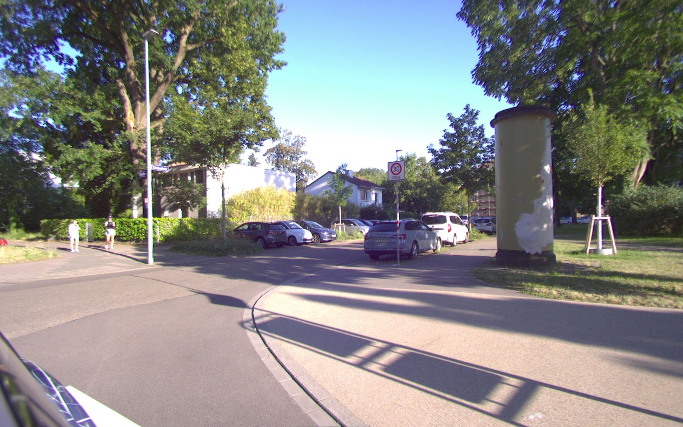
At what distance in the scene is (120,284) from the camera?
8778 mm

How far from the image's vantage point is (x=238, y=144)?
16.7 metres

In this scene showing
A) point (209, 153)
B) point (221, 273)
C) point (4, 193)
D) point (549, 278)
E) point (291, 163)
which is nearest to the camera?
point (549, 278)

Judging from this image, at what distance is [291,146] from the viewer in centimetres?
6504

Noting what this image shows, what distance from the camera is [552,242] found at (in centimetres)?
924

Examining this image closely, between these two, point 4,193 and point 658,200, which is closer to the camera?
point 658,200

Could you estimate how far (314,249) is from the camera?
19835 millimetres

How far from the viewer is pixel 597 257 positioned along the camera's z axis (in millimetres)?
11268

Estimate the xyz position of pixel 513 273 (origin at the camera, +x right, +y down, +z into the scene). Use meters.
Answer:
(4.02, 1.36, 8.06)

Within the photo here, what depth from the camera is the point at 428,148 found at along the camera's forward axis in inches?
945

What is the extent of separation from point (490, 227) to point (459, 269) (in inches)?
908

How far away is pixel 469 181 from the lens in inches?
948

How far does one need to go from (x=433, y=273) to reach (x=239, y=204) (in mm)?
18640

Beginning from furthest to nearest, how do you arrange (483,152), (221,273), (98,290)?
1. (483,152)
2. (221,273)
3. (98,290)

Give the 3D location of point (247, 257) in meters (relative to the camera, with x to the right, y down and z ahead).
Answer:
(-4.01, 1.99, 15.94)

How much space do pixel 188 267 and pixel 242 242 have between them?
5.45 m

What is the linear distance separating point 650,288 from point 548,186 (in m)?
3.73

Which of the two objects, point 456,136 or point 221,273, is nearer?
point 221,273

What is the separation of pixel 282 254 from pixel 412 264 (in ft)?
26.1

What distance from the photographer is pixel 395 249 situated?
1212 centimetres

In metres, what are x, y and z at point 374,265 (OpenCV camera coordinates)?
(1.27, 1.72, 11.78)

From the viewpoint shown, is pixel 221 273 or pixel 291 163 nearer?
pixel 221 273

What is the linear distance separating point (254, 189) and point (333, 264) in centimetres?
1536
